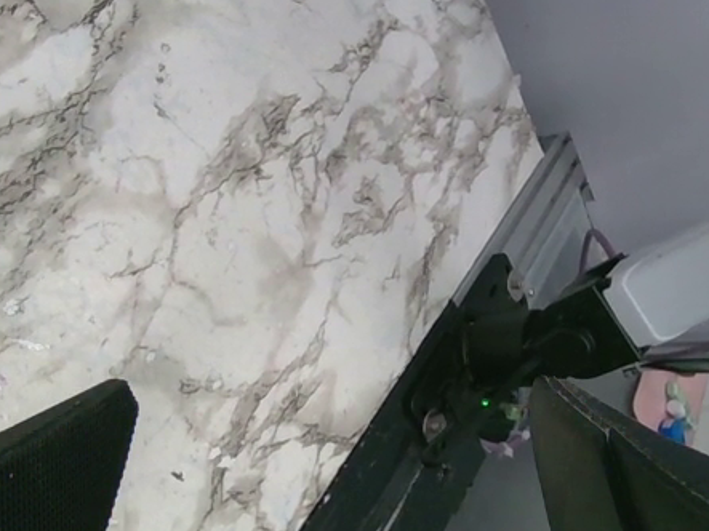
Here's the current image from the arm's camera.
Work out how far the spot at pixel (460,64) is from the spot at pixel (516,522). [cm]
41.4 cm

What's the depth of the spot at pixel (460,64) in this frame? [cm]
62.3 cm

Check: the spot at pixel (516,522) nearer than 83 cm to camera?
yes

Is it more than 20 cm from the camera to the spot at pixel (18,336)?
yes

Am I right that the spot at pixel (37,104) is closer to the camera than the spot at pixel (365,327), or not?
yes

